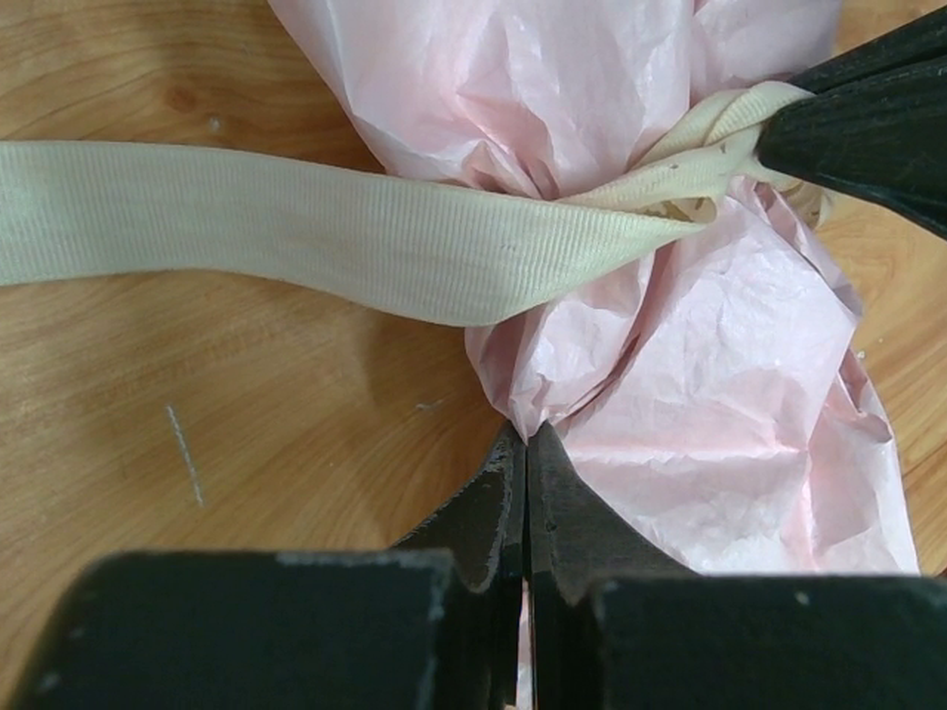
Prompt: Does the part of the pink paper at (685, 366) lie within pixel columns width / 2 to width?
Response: Yes.

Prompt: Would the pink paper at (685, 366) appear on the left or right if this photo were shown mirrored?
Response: Left.

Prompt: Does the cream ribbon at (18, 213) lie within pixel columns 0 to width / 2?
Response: Yes.

